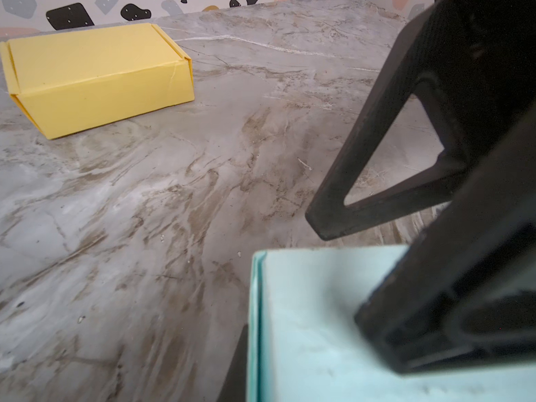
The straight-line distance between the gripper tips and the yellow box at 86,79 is 0.25 m.
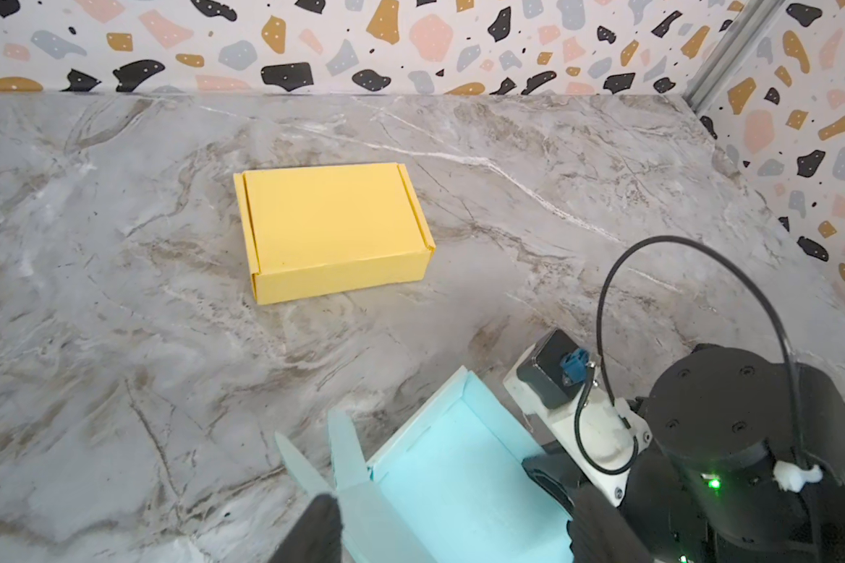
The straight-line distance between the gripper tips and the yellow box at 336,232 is 0.34 m.
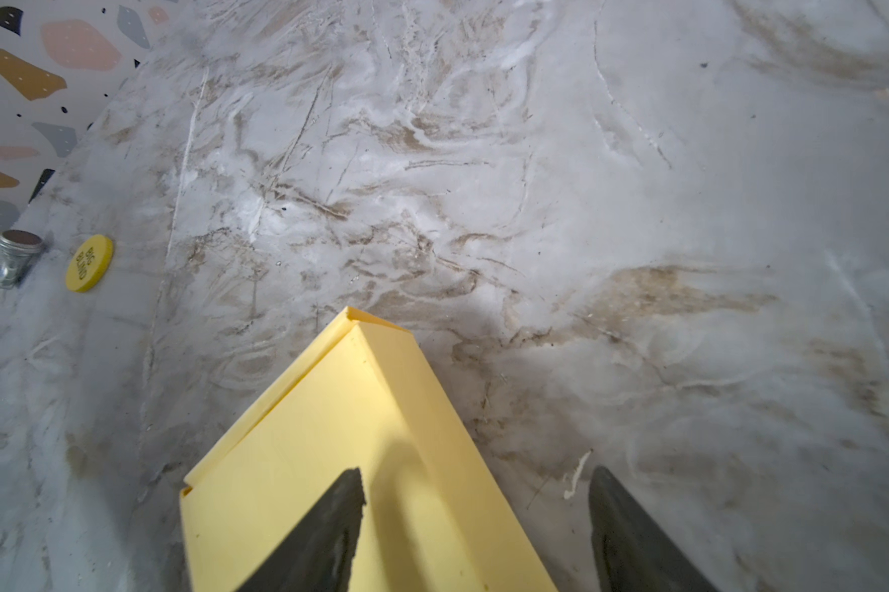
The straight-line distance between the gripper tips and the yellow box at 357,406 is 0.04 m.
